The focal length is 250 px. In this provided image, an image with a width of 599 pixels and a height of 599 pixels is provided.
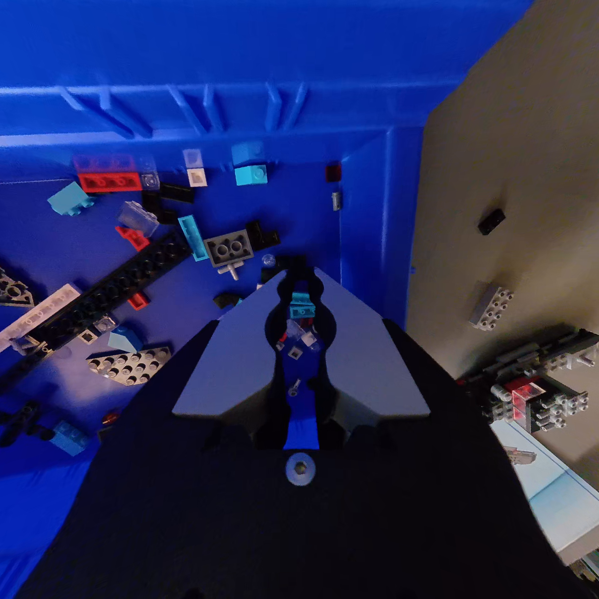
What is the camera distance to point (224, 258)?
145 mm

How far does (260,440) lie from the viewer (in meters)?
0.180

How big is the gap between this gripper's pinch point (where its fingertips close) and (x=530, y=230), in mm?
168

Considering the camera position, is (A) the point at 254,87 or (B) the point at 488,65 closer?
(A) the point at 254,87

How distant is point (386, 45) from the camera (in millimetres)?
54

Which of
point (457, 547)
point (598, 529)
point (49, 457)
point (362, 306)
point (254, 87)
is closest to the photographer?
point (457, 547)

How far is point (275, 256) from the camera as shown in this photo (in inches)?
6.03

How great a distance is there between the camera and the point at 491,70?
0.457 ft

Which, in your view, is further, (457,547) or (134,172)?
(134,172)

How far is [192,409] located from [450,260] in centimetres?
18.2

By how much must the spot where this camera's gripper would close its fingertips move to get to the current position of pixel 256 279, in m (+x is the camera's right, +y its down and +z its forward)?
(-0.027, 0.004, 0.004)

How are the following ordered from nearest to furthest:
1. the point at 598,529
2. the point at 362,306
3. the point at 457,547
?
the point at 457,547
the point at 362,306
the point at 598,529

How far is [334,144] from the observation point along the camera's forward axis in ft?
0.358

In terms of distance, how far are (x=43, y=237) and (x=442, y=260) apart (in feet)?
0.773

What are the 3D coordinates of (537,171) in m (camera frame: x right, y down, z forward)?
(0.154, -0.083, 0.163)

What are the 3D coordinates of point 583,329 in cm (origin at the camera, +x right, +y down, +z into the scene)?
(23.4, 2.5, 20.7)

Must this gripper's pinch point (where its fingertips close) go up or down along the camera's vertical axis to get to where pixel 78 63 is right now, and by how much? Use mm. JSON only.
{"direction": "up", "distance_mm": 32}

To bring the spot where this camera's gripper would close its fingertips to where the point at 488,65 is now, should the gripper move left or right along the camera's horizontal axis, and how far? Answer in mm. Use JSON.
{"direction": "right", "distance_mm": 104}

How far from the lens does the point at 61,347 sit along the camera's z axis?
14.5cm

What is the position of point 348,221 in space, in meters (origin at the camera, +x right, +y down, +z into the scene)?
(0.028, -0.043, 0.140)

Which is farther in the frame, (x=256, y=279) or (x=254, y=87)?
(x=256, y=279)

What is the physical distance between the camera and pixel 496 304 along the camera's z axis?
0.606ft

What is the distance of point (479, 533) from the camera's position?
1.66 inches

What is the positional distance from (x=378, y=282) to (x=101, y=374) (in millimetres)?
175

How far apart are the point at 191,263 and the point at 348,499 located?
13.7cm

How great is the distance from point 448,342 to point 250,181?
186 mm

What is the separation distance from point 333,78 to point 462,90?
0.128 metres
